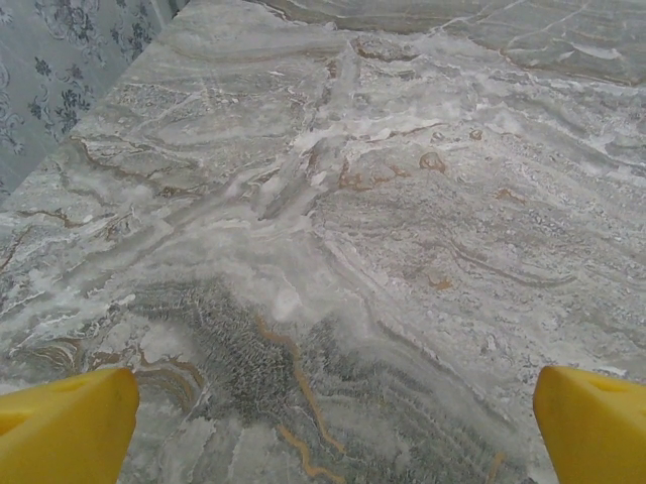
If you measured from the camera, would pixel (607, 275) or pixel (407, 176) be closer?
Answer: pixel (607, 275)
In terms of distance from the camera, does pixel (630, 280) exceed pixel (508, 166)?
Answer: No
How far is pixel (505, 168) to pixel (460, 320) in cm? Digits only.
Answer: 9.2
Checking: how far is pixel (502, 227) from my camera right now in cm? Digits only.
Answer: 18.2
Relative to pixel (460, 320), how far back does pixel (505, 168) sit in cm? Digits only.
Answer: 4.7
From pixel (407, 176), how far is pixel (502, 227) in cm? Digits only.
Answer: 5.4
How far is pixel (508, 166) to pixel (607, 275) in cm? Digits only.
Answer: 7.2
